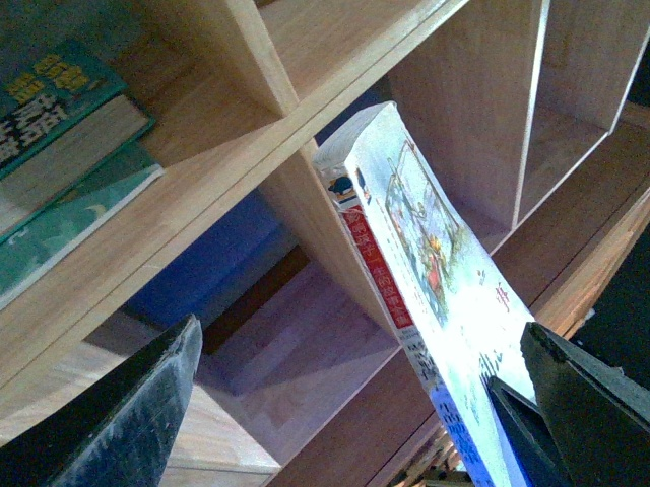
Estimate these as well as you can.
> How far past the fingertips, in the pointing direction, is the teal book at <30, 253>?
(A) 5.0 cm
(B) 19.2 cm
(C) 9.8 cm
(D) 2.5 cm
B
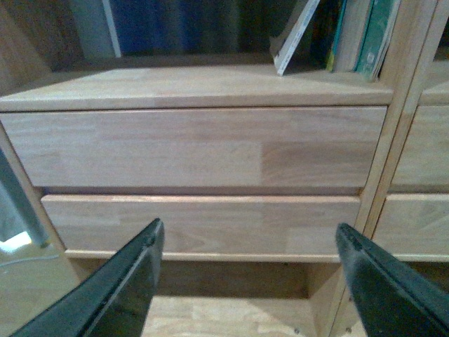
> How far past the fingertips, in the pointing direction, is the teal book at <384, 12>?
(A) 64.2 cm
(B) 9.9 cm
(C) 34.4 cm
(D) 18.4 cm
C
